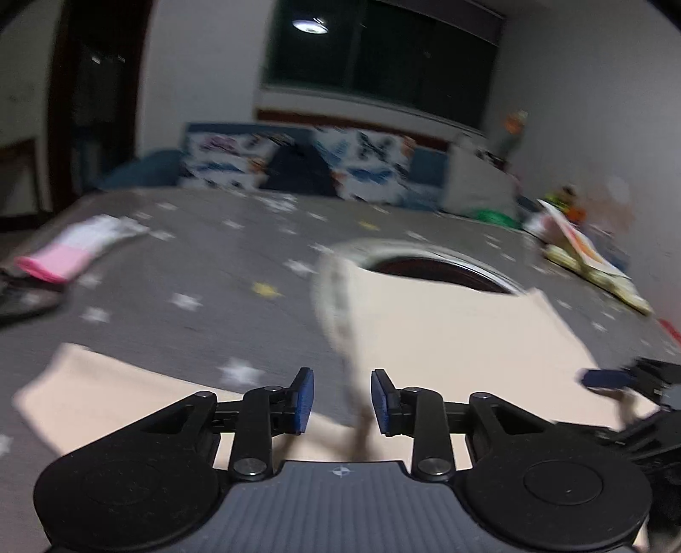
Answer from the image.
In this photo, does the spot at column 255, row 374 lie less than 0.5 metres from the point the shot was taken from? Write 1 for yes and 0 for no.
1
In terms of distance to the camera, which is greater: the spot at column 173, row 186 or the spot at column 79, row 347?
the spot at column 173, row 186
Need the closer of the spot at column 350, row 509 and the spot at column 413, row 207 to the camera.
the spot at column 350, row 509
